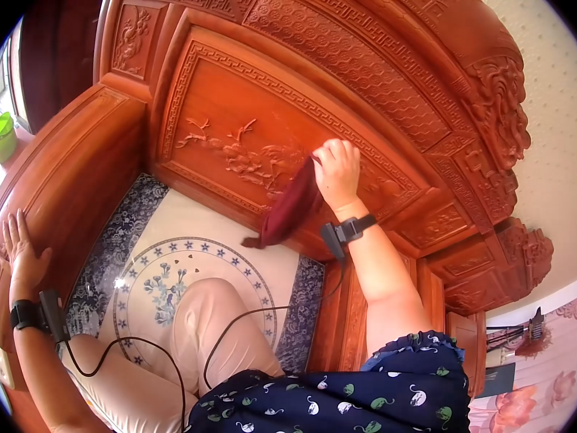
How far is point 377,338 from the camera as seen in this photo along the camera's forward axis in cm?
26.1

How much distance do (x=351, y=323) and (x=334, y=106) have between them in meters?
0.50

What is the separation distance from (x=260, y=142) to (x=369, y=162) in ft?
0.68

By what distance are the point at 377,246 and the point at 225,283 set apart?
322mm

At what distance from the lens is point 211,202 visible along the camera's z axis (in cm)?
58.0

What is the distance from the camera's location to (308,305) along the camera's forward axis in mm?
640

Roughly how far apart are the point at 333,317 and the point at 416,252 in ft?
1.05

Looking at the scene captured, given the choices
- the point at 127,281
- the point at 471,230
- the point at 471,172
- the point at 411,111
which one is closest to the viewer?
the point at 411,111

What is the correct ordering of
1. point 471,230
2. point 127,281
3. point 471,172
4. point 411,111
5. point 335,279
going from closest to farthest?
point 411,111, point 471,172, point 127,281, point 471,230, point 335,279

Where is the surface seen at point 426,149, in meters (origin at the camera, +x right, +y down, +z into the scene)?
(0.249, -0.124, 0.333)

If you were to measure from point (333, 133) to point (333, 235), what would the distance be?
0.18 meters

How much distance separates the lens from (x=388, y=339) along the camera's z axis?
24.9 cm

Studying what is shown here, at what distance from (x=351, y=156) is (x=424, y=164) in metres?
0.16

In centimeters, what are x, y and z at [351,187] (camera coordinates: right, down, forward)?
(10.7, -5.0, 36.3)

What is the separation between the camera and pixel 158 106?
35.1 centimetres

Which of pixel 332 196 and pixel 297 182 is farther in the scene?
pixel 297 182

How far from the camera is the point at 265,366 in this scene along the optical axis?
0.39 m

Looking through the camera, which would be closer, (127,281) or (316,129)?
(316,129)

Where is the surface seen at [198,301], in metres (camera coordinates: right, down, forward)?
(-0.173, 0.162, 0.379)

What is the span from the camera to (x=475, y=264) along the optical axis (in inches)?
23.36

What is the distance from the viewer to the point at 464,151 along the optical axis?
12.09 inches

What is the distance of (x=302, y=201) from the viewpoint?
0.45m

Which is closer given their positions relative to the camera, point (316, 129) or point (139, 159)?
point (316, 129)
